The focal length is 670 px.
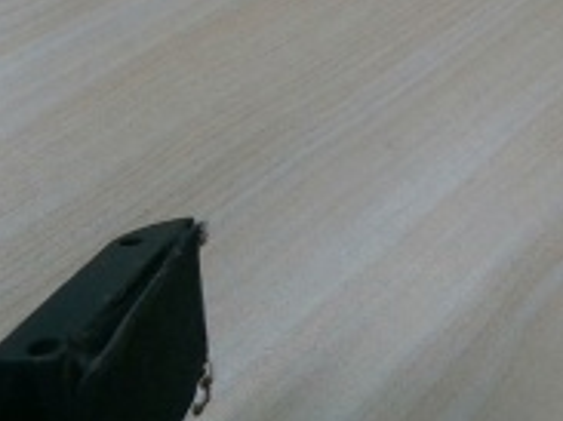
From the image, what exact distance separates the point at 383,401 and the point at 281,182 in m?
0.054

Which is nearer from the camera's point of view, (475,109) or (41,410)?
(41,410)

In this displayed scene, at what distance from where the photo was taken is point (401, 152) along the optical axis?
0.157 m

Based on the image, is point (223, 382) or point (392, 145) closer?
point (223, 382)

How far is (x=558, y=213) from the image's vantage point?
0.478ft

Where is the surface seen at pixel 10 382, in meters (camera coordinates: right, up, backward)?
(-0.025, -0.016, -0.068)

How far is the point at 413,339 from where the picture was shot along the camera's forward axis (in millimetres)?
131

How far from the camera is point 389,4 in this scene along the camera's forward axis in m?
0.184

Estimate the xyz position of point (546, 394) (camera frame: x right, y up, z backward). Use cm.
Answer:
(5.2, -3.6, -12.4)

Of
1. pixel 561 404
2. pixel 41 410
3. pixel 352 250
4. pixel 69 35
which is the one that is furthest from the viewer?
pixel 69 35

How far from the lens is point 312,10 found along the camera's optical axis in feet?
0.601

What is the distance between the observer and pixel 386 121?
16.2 centimetres

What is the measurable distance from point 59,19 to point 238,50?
0.046 metres

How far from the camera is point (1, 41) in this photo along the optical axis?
0.179 metres

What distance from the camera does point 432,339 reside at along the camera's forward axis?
131mm

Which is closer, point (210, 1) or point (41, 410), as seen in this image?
point (41, 410)

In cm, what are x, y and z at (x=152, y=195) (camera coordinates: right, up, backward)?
(-2.7, 0.3, -15.2)

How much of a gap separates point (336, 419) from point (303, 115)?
74 millimetres

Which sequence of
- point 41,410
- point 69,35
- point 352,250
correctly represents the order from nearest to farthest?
point 41,410 → point 352,250 → point 69,35

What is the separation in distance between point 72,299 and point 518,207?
0.339ft

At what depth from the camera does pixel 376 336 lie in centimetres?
13.2

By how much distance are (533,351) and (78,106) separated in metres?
0.117

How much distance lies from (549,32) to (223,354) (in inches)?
4.89
